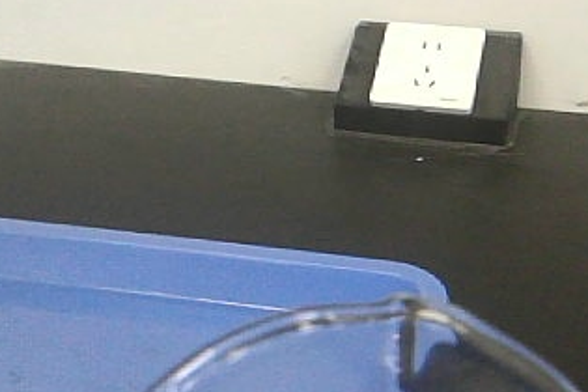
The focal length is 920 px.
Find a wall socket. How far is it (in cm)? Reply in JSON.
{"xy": [426, 71], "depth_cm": 77.6}
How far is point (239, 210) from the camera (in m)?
0.66
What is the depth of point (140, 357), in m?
0.51
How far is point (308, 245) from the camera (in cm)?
61.3
